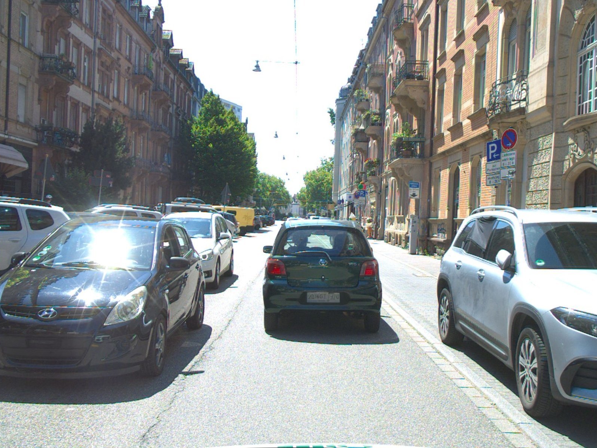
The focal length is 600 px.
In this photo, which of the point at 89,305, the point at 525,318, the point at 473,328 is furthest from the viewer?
the point at 473,328

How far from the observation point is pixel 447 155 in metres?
24.6

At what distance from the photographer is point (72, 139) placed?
34154 mm

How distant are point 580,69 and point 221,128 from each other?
165 feet

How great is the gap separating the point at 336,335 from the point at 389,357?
4.13 feet

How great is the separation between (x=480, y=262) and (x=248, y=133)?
70.6 m

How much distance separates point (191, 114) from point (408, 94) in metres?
51.6

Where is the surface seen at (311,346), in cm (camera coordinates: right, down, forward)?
(15, 140, 726)

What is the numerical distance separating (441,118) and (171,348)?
22.6 meters

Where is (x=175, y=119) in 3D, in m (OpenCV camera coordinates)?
(-13.54, -10.96, 65.91)

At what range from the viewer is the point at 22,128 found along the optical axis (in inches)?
1179

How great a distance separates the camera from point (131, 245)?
28.6 ft

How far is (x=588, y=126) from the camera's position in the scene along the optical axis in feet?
42.0

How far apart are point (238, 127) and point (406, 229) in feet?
115

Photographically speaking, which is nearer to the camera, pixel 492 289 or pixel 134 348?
pixel 134 348

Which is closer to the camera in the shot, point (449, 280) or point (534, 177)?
point (449, 280)

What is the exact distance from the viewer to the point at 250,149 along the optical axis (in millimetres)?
64674

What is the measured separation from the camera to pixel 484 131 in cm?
1968

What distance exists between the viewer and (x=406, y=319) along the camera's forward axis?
9366mm

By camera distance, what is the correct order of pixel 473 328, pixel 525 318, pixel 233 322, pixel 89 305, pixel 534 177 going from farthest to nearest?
pixel 534 177
pixel 233 322
pixel 473 328
pixel 89 305
pixel 525 318

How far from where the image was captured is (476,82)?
69.7 feet

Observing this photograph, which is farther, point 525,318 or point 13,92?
point 13,92

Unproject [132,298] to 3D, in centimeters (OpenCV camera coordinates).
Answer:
(-158, 67, 573)
